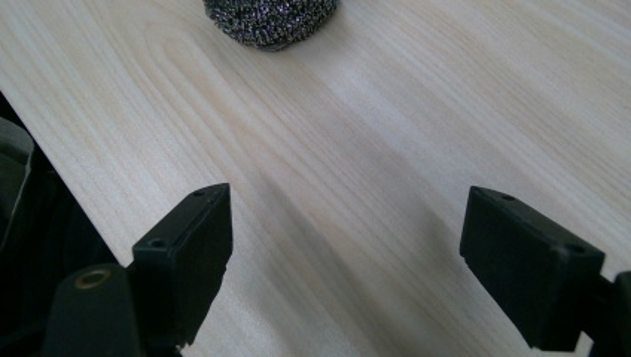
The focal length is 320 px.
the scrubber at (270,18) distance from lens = 4.7 inches.
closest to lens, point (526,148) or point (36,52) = Point (526,148).
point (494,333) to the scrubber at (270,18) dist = 5.3 inches.
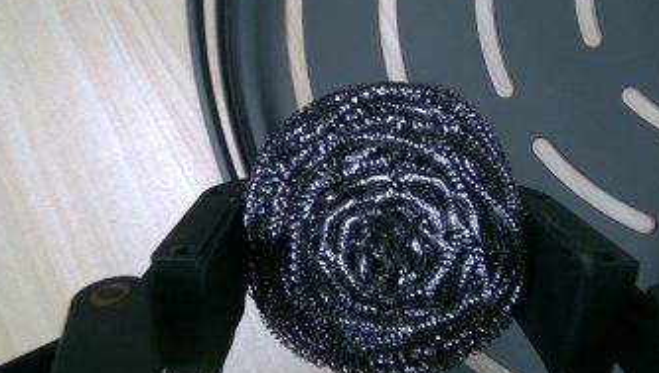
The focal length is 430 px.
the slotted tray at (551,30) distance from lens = 6.9 inches.
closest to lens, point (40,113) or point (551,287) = Point (551,287).
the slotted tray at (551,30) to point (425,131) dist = 5.4 inches.
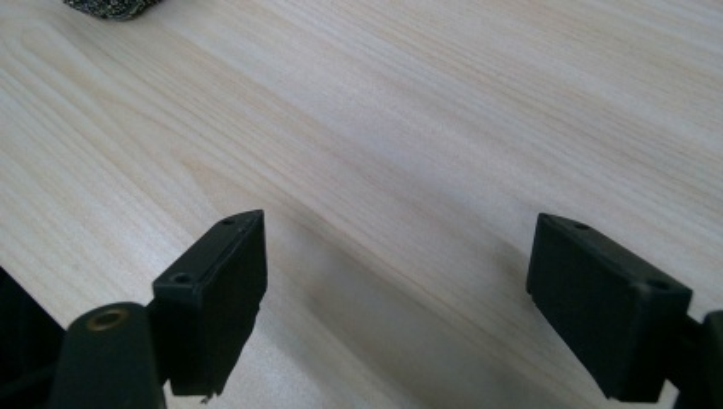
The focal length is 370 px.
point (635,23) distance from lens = 4.8 inches.
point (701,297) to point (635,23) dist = 3.5 inches.
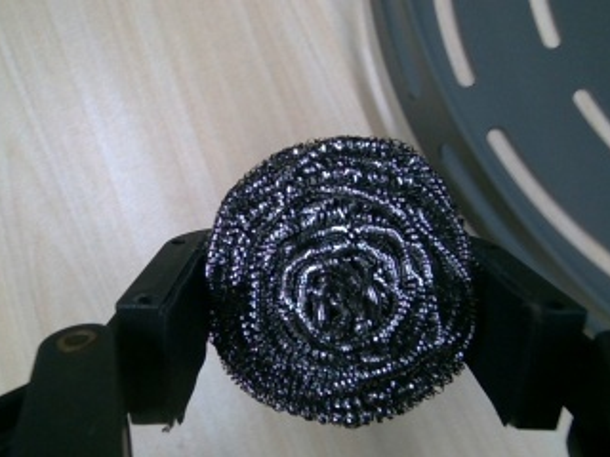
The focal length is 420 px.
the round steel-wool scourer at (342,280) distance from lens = 3.0 inches.
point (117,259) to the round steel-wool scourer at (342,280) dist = 5.2 inches.
